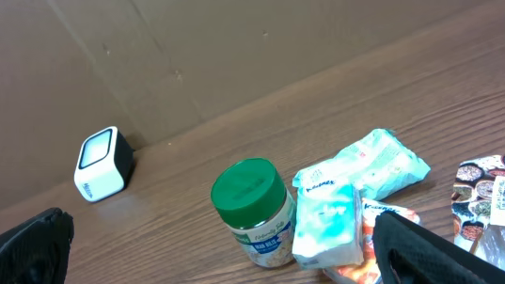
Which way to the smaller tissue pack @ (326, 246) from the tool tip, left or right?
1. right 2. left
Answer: 1
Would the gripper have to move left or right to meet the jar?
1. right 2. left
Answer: 1
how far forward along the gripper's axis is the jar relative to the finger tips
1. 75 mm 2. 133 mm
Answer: 2
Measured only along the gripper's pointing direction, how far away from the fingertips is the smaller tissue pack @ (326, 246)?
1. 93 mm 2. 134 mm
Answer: 1
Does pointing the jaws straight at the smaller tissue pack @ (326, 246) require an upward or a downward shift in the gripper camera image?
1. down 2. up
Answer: 1
